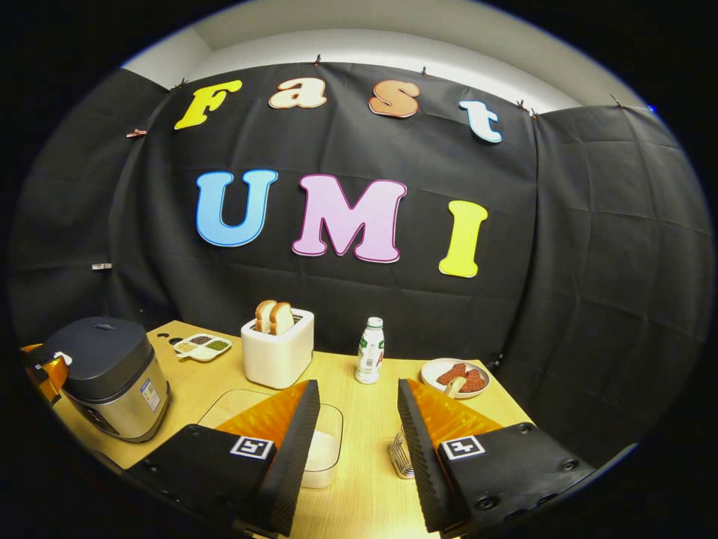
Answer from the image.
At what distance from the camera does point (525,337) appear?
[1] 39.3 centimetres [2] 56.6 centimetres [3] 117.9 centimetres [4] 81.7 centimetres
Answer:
[4] 81.7 centimetres
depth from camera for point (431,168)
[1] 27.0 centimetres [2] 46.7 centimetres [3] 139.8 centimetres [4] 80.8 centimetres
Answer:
[4] 80.8 centimetres
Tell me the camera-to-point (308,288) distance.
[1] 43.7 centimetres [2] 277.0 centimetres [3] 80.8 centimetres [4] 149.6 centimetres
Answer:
[3] 80.8 centimetres
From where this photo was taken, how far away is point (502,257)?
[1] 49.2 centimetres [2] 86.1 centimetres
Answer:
[2] 86.1 centimetres
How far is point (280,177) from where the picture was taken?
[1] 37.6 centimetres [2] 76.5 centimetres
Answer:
[2] 76.5 centimetres
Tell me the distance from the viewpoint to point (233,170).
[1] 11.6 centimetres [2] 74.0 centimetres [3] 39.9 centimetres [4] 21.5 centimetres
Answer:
[2] 74.0 centimetres
